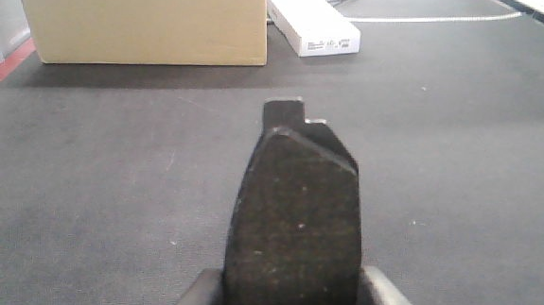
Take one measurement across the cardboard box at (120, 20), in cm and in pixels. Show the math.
Physical size ≈ 44.1 cm
Opposite edges: (28, 20), (265, 20)
Size in pixels = 265 - 28 = 237 px
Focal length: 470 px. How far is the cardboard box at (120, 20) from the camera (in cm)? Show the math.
Depth = focal length · physical size / size in pixels = 470 · 44.1 / 237 = 87.5 cm
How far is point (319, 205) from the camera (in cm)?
12.2
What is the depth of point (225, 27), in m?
0.909
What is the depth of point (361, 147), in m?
0.686
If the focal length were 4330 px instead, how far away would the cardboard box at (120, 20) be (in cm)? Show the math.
Depth = focal length · physical size / size in pixels = 4330 · 44.1 / 237 = 805.7 cm
